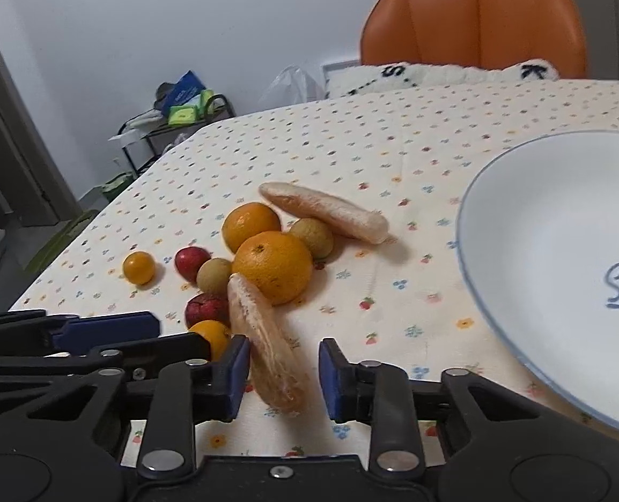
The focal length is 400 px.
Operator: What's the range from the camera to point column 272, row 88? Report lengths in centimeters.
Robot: 151 cm
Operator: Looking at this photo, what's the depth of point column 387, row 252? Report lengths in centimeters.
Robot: 23 cm
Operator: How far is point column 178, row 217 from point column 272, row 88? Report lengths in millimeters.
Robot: 1322 mm
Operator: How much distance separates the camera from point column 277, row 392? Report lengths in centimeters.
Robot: 15 cm
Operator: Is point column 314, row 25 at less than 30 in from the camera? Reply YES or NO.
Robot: NO
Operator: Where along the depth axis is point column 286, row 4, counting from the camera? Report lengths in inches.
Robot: 59 in
